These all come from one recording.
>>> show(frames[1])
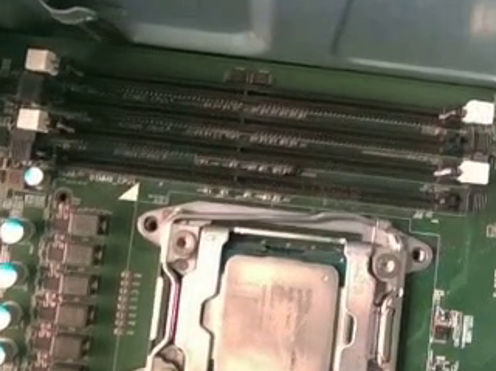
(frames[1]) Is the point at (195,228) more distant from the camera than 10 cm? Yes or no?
Yes
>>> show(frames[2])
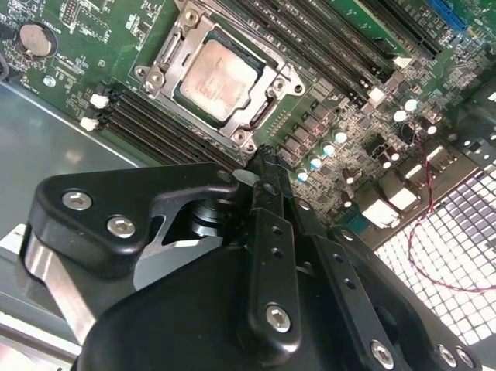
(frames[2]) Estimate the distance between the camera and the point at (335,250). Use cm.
As far as I can tell, the point at (335,250) is 9.4 cm from the camera.
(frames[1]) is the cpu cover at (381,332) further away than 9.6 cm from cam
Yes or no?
Yes
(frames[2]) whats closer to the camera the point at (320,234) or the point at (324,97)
The nearer to the camera, of the point at (320,234) and the point at (324,97), is the point at (320,234).
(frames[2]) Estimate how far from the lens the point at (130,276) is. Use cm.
The range from the camera to the point at (130,276) is 7.1 cm.
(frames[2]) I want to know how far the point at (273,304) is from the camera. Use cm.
Measured from the camera, the point at (273,304) is 6.5 cm away.
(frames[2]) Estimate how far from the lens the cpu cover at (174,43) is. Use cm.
The z-distance from the camera to the cpu cover at (174,43) is 19.5 cm.
